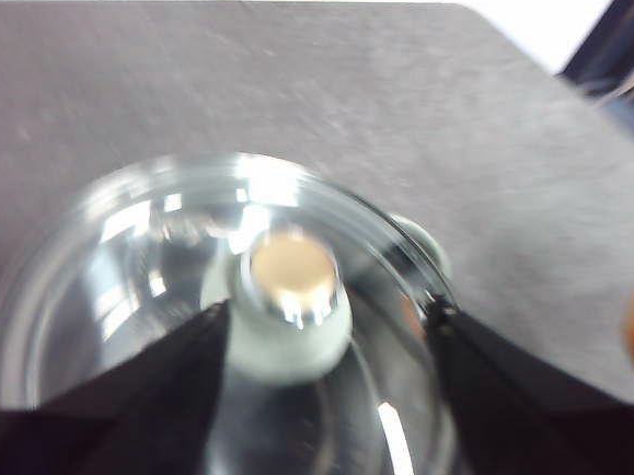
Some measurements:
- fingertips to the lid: 20.9 centimetres
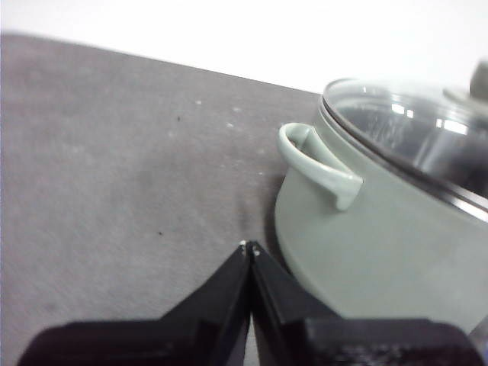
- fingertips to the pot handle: 9.1 centimetres
